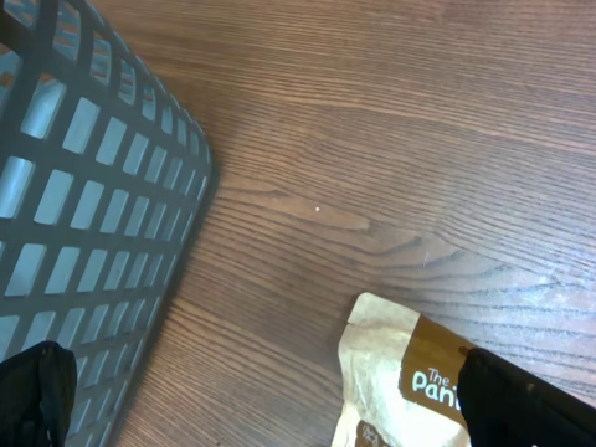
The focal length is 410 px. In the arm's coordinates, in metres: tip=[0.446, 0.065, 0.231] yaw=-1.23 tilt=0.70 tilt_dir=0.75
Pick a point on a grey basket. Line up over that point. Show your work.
Grey basket: pixel (42, 178)
Going straight down, the gripper lands at: (354, 321)
Gap right in the image ≈ -0.115 m
Gap up in the image ≈ 0.067 m
Image right, in the arm's axes = (cos(yaw), sin(yaw)) = (cos(-1.23), sin(-1.23)) = (0.334, -0.942)
Image up, in the arm's axes = (-sin(yaw), cos(yaw)) = (0.942, 0.334)
Move = gap right · image right + gap up · image up = -0.115 · (0.334, -0.942) + 0.067 · (0.942, 0.334) = (0.025, 0.131) m
Goal = tip + move = (0.446, 0.065) + (0.025, 0.131) = (0.471, 0.196) m
Length of the move = √(0.025² + 0.131²) = 0.133 m
Lined up already (within 0.02 m)? 0.133 ≥ 0.02, so no
